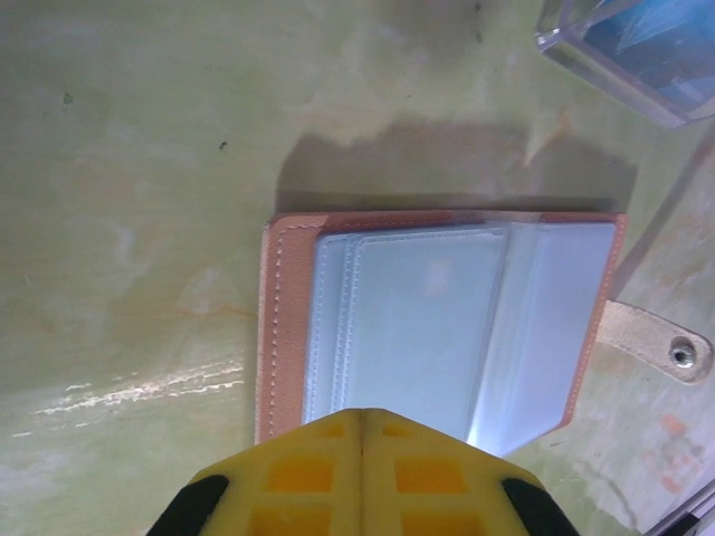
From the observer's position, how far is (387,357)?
0.127 meters

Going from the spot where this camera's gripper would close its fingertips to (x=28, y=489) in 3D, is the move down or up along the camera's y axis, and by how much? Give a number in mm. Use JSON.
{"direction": "down", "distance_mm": 18}

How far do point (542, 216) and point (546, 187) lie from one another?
14mm

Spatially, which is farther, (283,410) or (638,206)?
(638,206)

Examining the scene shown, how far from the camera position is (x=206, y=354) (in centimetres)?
10.7

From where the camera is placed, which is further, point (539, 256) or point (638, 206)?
point (638, 206)

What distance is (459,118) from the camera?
12.8 cm

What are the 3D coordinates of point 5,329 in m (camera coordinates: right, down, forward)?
(-0.068, 0.012, 0.083)

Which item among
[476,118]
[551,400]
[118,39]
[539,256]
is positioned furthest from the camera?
[551,400]

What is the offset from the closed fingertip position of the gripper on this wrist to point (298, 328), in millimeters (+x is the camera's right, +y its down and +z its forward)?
(-16, -14, 18)

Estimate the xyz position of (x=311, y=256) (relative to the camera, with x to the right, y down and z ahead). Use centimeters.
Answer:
(-1.1, -0.3, 10.9)

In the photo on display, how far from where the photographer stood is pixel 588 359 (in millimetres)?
201

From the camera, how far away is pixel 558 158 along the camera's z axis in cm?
15.8

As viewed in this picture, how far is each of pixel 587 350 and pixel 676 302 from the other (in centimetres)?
11.1

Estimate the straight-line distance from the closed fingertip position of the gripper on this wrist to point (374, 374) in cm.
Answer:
3.2

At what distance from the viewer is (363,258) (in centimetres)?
11.2

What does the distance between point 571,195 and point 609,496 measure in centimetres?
25.0

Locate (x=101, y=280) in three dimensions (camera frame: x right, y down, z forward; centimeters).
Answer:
(-5.3, 0.3, 9.0)

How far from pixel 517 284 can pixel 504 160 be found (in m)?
0.042

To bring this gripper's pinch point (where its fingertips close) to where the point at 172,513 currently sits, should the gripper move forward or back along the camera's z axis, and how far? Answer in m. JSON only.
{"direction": "back", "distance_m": 0.039}

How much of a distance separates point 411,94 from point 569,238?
0.083m

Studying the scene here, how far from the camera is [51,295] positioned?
86 millimetres

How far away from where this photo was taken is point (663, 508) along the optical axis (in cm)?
39.6

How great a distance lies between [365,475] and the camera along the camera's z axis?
0.214 ft

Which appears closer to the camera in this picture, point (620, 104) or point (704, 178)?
point (620, 104)

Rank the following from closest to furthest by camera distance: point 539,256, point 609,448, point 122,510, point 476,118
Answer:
point 122,510 → point 476,118 → point 539,256 → point 609,448

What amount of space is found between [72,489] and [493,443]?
0.140m
